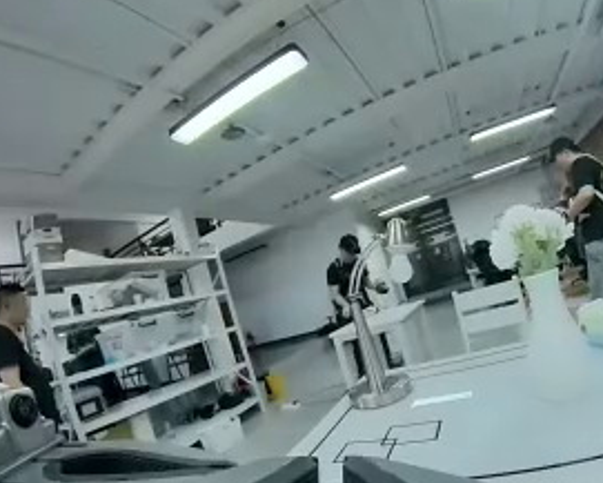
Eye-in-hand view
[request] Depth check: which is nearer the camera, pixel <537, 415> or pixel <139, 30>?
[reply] Pixel <537, 415>.
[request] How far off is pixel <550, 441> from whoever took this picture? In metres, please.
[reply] Approx. 0.31 metres.
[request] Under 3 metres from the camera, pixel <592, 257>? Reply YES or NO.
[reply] YES.
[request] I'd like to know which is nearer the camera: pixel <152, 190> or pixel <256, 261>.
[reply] Pixel <152, 190>.
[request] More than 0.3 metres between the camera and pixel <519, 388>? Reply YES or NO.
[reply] YES.
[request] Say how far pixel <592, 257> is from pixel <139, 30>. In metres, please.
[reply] Approx. 3.25 metres.
